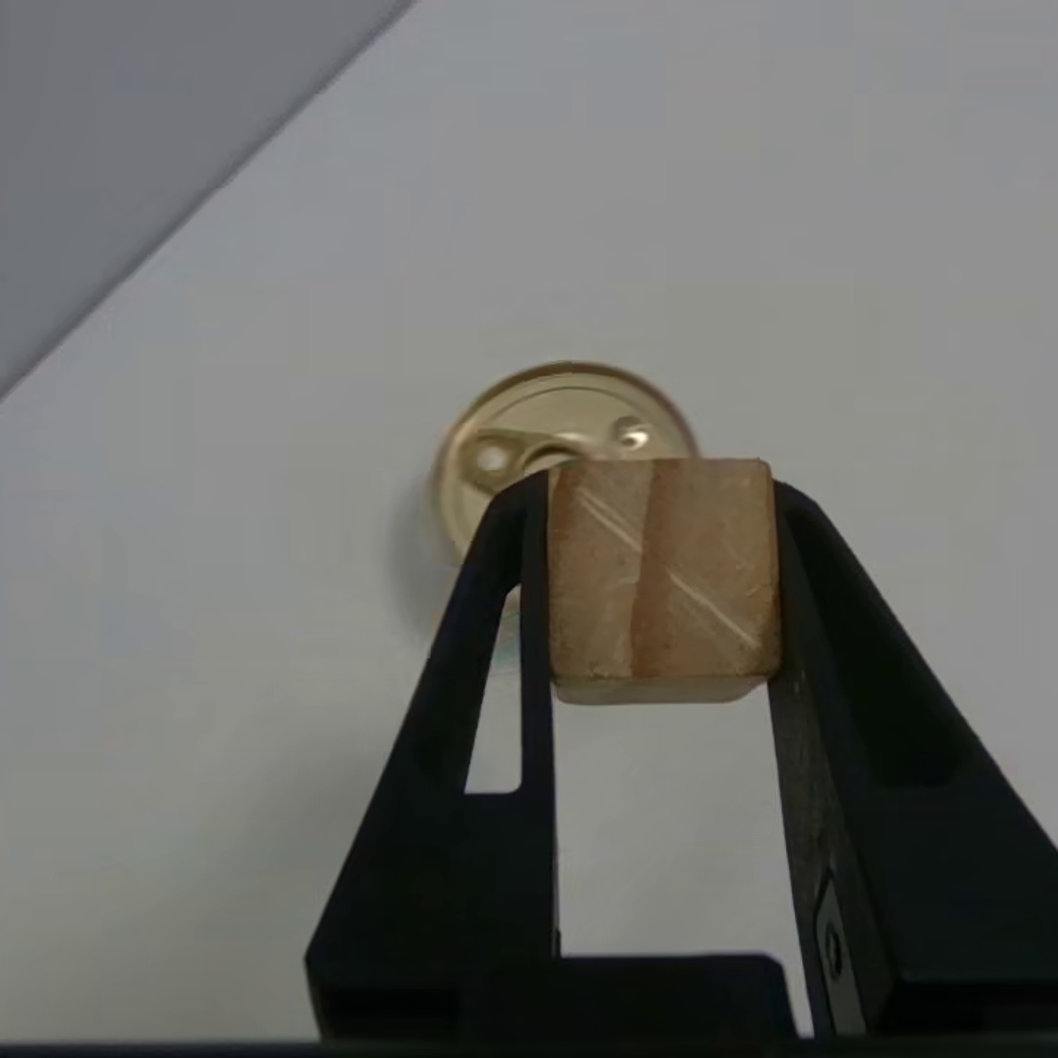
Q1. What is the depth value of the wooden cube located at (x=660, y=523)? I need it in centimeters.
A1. 10.5 cm.

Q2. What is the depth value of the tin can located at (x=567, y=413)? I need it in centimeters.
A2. 24.3 cm.

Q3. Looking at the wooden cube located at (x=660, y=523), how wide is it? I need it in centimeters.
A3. 2.4 cm.

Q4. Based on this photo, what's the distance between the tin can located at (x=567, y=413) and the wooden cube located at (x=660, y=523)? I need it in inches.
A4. 5.6 in.

